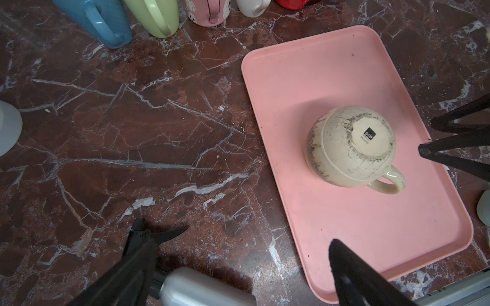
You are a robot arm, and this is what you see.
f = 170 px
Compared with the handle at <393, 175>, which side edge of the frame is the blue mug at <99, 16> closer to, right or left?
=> left
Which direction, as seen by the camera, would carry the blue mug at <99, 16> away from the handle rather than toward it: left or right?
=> left
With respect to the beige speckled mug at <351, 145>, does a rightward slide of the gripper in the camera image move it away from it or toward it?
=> toward it
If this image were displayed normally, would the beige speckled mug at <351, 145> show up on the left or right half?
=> right
